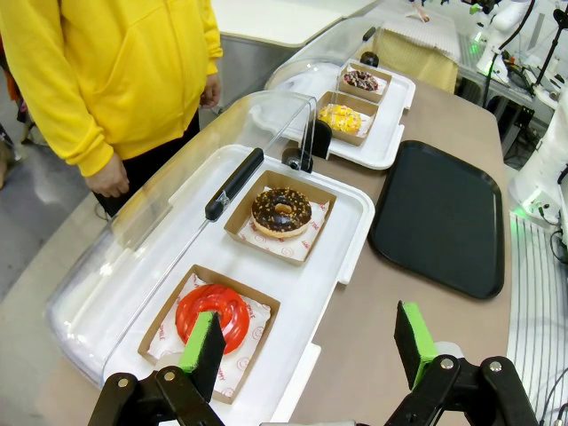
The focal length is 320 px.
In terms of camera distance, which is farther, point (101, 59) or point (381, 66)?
point (381, 66)

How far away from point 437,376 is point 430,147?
694mm

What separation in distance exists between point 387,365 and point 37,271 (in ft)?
5.458

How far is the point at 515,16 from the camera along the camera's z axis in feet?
3.152

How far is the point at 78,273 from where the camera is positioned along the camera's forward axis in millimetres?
263

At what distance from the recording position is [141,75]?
1.562ft

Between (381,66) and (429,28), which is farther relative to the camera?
(429,28)

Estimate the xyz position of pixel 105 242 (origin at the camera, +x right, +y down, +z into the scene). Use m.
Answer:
(-0.180, 0.025, 0.290)

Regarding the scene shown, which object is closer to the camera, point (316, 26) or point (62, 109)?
point (62, 109)

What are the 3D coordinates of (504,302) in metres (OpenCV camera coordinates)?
(0.379, 0.145, 0.448)

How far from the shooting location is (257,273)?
1.491ft

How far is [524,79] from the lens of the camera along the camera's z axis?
127.4 cm

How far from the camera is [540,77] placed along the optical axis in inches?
45.05

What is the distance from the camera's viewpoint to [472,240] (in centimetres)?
52.6

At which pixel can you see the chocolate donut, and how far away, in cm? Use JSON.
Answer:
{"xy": [281, 211], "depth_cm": 49.6}

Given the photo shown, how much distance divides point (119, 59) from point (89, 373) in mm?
454

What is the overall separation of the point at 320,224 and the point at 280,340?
197 mm

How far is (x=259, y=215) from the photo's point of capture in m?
0.484

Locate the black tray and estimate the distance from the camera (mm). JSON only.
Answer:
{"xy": [442, 215], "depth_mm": 557}
